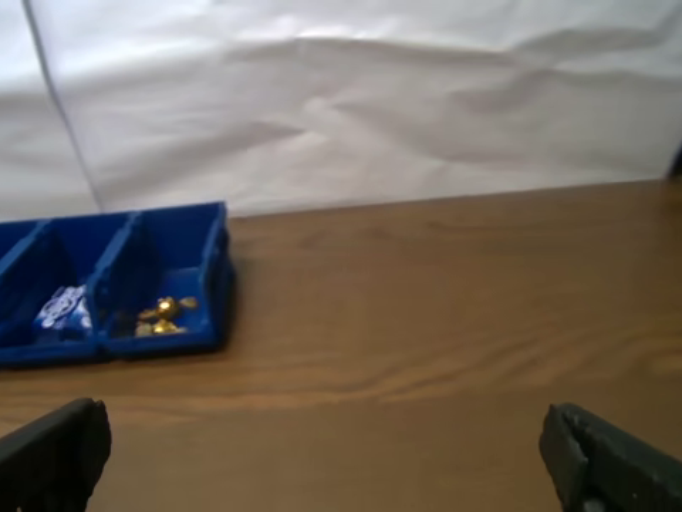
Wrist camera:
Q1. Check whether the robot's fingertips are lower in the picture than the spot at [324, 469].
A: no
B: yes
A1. A: no

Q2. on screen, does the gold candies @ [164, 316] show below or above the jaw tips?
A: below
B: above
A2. B: above

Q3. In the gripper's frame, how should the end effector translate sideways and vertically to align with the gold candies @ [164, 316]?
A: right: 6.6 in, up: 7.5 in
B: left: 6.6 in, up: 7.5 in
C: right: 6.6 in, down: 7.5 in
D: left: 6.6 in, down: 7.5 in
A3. D: left: 6.6 in, down: 7.5 in

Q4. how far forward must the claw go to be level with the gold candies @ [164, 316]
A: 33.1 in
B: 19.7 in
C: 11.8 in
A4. C: 11.8 in

